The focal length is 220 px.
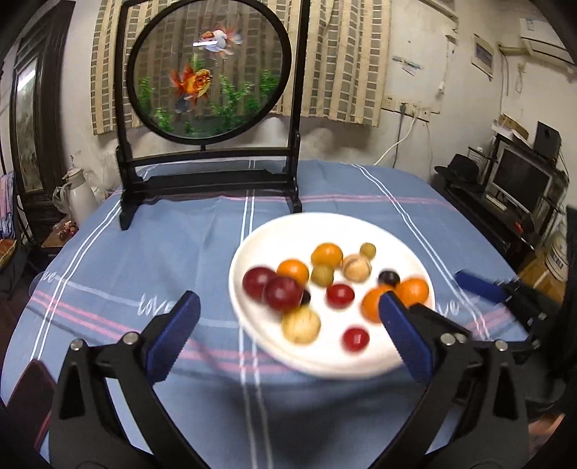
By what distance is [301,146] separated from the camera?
1042mm

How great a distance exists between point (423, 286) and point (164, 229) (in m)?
0.392

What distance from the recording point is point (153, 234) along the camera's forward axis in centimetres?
32.5

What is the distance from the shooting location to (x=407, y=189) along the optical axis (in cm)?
50.5

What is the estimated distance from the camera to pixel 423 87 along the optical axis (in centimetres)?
85.7

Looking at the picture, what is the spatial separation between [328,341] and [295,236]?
0.163 metres

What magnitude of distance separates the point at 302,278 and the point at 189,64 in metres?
0.381

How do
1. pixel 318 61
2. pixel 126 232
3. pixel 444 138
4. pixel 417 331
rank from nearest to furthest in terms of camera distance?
1. pixel 417 331
2. pixel 126 232
3. pixel 318 61
4. pixel 444 138

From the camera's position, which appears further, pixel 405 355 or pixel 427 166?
pixel 427 166

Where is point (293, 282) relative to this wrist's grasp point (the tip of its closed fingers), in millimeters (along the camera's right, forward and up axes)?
(5, 66, -14)

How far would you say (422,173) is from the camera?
1144 mm

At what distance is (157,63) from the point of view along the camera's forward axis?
25.1 centimetres

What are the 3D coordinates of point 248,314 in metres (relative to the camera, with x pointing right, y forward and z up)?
(-0.040, 0.206, -0.084)

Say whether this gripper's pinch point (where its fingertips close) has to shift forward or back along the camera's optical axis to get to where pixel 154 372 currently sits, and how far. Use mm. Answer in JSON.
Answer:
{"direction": "back", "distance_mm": 73}

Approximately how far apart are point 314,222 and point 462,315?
10.68 inches

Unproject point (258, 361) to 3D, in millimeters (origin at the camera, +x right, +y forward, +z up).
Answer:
(-29, 187, -129)

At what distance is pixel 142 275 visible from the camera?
0.828 ft

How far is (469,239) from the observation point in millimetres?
364

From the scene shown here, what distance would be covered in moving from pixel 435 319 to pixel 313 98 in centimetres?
97.3

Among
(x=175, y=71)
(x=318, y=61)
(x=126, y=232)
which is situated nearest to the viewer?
(x=175, y=71)

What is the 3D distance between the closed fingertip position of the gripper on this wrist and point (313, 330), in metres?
0.083

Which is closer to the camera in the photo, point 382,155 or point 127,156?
point 127,156

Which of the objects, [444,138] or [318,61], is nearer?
[318,61]

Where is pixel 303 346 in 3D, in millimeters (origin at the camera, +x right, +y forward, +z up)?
(14, 198, -116)

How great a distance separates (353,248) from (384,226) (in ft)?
0.334

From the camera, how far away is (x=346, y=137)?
102.3cm

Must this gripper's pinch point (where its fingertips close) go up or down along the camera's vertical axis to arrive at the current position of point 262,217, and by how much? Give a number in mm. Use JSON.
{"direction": "up", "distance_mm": 56}
